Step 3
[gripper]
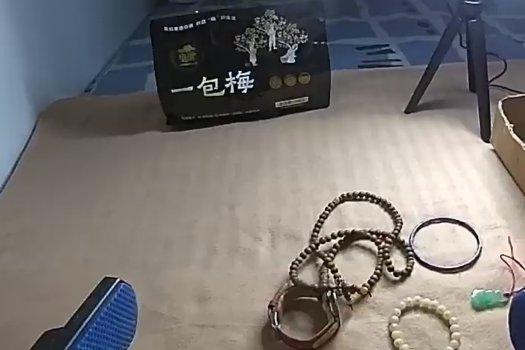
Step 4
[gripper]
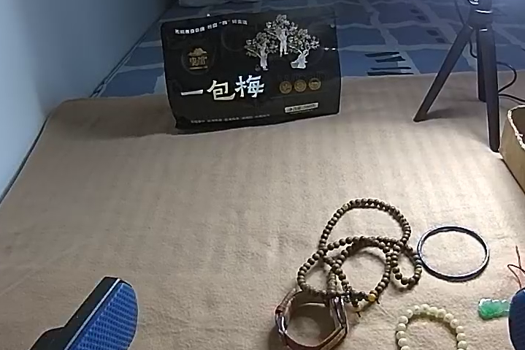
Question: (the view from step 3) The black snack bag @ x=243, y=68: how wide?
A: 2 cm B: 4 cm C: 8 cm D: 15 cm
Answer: D

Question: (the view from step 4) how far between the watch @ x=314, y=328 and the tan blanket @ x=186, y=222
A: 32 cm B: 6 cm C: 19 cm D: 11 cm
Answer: C

